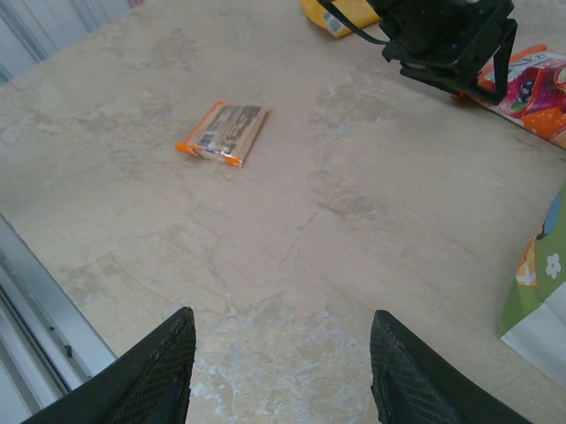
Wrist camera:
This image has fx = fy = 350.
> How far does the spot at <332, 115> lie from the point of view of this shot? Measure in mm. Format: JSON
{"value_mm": 399}
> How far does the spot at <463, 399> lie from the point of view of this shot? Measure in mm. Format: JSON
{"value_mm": 59}
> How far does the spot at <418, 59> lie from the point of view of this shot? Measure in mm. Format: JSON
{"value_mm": 307}
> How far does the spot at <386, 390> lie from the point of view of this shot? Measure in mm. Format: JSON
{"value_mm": 85}
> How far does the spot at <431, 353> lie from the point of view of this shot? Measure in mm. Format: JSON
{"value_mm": 72}
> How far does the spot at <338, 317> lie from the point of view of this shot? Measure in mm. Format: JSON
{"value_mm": 264}
